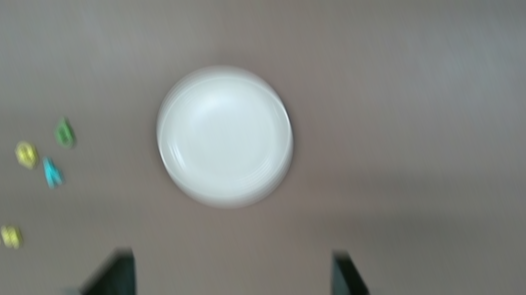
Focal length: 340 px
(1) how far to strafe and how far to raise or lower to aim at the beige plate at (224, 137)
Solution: Just 3.9 cm left and 2.4 cm up.
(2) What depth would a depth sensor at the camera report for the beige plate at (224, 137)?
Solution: Maybe 52.0 cm.
